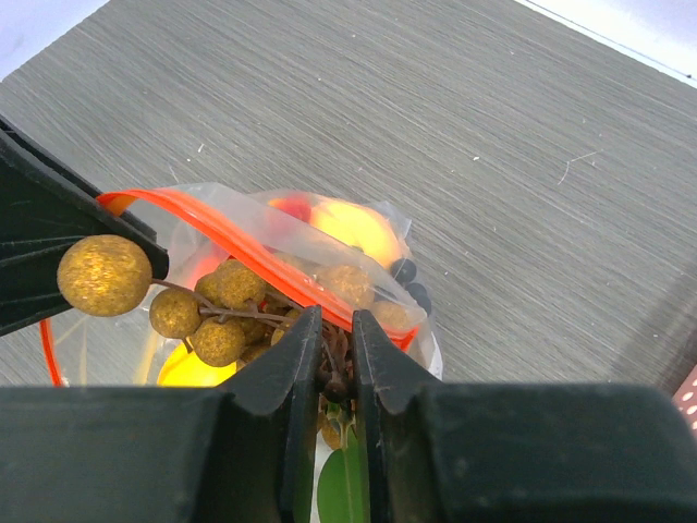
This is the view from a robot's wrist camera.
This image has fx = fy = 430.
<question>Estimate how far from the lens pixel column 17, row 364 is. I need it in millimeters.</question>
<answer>354</answer>
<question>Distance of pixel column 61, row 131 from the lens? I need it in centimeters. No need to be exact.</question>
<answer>44</answer>
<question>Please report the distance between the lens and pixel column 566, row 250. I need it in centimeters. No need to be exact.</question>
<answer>38</answer>
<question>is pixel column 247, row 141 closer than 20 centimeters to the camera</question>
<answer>No</answer>
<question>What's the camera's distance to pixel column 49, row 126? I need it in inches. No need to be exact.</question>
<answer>17</answer>
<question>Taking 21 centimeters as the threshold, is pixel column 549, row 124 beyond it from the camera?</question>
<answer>Yes</answer>
